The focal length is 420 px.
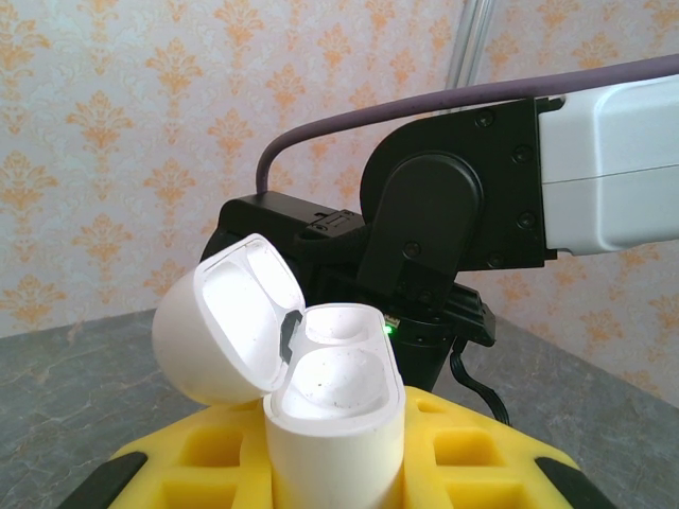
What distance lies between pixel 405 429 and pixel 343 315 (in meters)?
0.035

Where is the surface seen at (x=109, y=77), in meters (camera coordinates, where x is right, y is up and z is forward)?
(-0.219, 0.174, 0.404)

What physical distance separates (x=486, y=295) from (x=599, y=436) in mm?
340

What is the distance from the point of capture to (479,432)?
2.67 inches

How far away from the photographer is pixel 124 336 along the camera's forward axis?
1.502ft

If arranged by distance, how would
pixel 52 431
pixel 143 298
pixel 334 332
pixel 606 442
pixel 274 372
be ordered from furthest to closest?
1. pixel 143 298
2. pixel 606 442
3. pixel 52 431
4. pixel 334 332
5. pixel 274 372

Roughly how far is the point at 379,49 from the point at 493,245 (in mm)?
552

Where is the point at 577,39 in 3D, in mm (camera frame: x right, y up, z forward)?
(353, 313, 599)

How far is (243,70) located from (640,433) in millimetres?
604

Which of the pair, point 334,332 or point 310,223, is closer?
point 334,332

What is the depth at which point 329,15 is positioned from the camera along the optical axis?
1.751ft

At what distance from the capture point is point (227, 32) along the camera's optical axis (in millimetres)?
460

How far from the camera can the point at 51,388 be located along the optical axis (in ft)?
1.208

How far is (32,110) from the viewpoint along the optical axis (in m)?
0.375

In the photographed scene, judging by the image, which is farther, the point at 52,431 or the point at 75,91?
the point at 75,91

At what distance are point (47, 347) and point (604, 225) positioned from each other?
19.09 inches

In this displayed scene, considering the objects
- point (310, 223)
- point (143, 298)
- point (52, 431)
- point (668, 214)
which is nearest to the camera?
point (668, 214)

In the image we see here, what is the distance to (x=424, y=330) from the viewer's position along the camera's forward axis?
171 millimetres

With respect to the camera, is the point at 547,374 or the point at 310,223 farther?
the point at 547,374

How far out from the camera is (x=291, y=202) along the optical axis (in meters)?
0.214

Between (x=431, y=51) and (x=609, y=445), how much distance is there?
0.600m

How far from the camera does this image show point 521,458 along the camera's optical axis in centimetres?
6.0

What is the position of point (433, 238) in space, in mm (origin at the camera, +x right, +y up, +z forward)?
(33, 6, 140)
